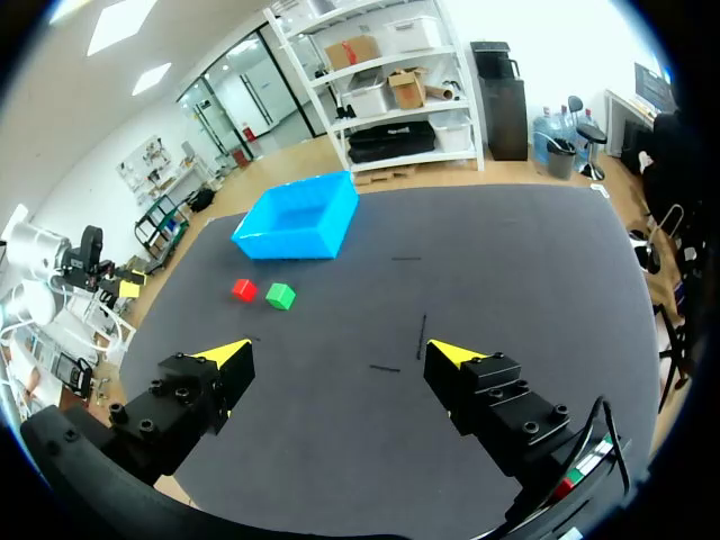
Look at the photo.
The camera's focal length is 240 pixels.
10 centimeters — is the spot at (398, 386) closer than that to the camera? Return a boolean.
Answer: False
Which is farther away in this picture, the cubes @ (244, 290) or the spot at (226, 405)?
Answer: The cubes @ (244, 290).
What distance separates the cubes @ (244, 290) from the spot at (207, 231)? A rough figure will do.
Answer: 50 centimeters.
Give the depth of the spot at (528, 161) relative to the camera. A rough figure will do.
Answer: 138 centimeters.
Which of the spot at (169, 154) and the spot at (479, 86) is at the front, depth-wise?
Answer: The spot at (479, 86).
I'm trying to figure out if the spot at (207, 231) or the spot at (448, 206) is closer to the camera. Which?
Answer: The spot at (448, 206).
